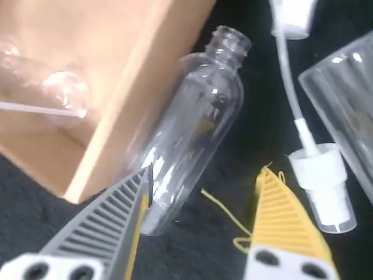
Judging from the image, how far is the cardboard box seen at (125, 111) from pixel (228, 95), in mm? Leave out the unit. 58
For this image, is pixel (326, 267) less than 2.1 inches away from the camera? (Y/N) N
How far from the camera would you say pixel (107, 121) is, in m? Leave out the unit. 0.123
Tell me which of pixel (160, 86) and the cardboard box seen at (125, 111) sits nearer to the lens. cardboard box seen at (125, 111)
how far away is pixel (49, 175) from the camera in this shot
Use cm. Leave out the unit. 14.8
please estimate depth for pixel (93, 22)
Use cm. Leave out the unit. 19.3
